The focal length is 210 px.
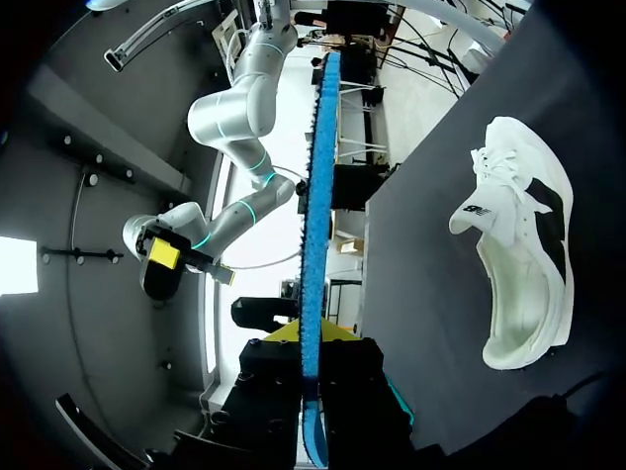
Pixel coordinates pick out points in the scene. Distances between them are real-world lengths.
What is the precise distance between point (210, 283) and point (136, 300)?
1197 millimetres

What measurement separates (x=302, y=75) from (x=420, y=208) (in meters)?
4.710

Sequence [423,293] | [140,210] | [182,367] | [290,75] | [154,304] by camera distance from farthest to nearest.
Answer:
[290,75]
[182,367]
[154,304]
[140,210]
[423,293]

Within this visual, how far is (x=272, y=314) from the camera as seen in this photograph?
2148mm

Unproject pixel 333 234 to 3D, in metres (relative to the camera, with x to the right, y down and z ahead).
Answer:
(0.277, -0.013, 2.782)

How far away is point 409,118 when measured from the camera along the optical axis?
1953mm

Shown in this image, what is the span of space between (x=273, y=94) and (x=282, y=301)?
2193 millimetres

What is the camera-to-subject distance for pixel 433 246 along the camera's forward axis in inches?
16.31

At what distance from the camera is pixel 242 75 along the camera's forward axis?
1.084 feet

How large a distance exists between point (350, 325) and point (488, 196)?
137.43 inches

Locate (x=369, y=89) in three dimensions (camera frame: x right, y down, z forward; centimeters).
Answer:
(101.1, -261.2, 298.9)

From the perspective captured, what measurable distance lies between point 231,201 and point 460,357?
3.563 meters

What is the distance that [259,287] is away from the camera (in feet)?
10.424

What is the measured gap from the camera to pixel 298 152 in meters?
3.448

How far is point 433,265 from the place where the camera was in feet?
1.334

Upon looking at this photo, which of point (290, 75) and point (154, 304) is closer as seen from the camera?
point (154, 304)

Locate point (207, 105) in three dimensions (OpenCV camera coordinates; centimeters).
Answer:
(-21.4, -26.5, 32.5)

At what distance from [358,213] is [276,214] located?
4.271 ft

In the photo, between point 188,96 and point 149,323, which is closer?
point 149,323

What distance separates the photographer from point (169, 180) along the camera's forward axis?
2.229 m

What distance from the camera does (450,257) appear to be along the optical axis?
0.346 m

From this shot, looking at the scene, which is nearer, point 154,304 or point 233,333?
point 154,304

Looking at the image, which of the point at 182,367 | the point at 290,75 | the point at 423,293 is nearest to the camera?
the point at 423,293
